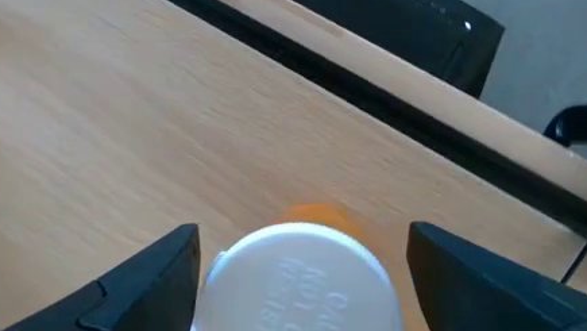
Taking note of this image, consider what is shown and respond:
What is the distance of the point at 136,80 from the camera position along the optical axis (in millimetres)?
164

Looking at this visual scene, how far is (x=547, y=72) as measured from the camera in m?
1.050

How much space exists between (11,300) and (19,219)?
0.034 metres

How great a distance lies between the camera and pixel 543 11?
1045mm

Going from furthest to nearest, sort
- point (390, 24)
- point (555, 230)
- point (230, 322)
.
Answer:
point (390, 24), point (555, 230), point (230, 322)

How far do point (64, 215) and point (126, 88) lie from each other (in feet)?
0.188

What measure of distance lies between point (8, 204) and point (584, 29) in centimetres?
121.9

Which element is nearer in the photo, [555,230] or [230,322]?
[230,322]

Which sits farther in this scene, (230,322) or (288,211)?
(288,211)

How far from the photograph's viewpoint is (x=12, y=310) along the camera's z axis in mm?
174

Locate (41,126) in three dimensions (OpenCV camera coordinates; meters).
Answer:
(-0.101, -0.016, 0.169)

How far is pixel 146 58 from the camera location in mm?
163

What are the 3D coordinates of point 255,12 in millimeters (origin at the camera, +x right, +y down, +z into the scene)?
(-14, -57, 161)

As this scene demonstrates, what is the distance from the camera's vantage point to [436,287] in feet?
0.304

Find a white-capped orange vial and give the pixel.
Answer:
[298, 314]

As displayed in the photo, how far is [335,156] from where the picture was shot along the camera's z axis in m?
0.157

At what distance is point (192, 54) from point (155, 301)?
11.1 centimetres

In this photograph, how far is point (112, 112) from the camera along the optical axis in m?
0.165
